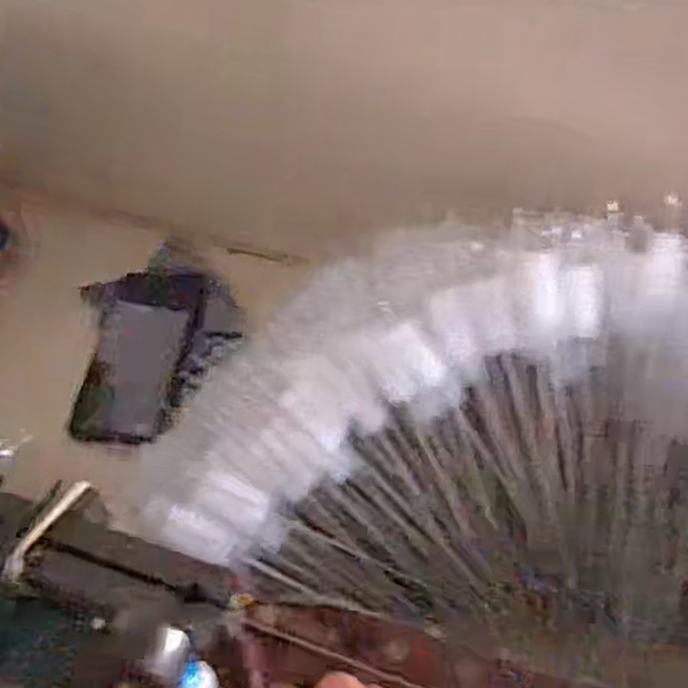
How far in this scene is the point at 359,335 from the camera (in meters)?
0.43

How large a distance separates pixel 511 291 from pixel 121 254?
0.47 m

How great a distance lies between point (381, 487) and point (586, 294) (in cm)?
15.7

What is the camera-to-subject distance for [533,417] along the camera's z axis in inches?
17.62

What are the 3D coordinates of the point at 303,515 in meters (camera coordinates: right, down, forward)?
(-0.024, 0.101, 0.441)

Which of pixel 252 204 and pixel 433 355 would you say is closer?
pixel 433 355

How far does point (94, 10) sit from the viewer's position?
0.72 meters

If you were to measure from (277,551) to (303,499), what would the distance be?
0.03m

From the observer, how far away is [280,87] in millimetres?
793

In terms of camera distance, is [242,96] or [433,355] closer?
[433,355]

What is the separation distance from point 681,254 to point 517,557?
19.7 centimetres

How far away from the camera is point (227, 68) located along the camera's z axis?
77.9 centimetres

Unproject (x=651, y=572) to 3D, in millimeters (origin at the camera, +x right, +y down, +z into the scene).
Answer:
(183, 137, 459)

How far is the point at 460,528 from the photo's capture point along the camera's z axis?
45.4 cm

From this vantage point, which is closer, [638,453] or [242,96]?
[638,453]

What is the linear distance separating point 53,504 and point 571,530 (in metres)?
0.29

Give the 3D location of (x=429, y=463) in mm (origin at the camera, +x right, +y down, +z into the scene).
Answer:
(49, 70, 447)

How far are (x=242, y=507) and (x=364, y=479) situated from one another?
0.07 meters

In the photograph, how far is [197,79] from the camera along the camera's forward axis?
2.563ft

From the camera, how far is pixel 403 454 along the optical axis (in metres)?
0.45

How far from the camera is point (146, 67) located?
75.9cm
